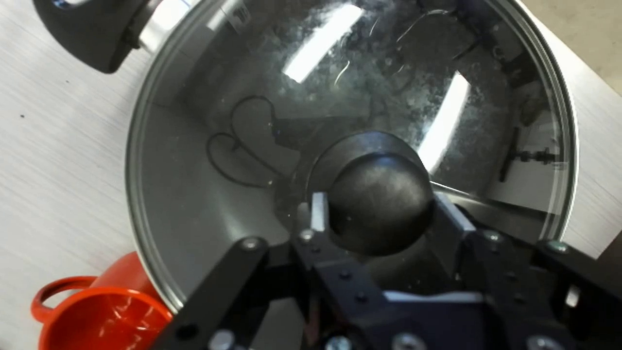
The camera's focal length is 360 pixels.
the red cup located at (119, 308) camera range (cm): 30
